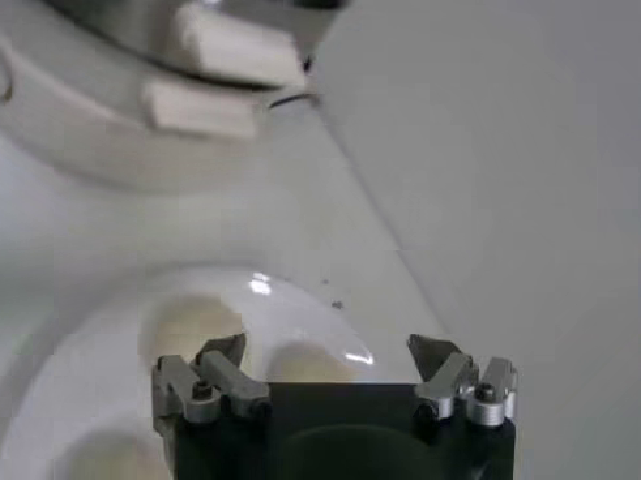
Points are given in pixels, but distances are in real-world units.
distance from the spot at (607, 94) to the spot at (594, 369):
0.259 meters
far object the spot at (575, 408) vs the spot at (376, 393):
the spot at (575, 408)
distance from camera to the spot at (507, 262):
0.479 meters
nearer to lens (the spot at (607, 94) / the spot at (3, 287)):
the spot at (3, 287)
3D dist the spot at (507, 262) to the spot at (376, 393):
0.369 meters
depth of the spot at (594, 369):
0.413 meters
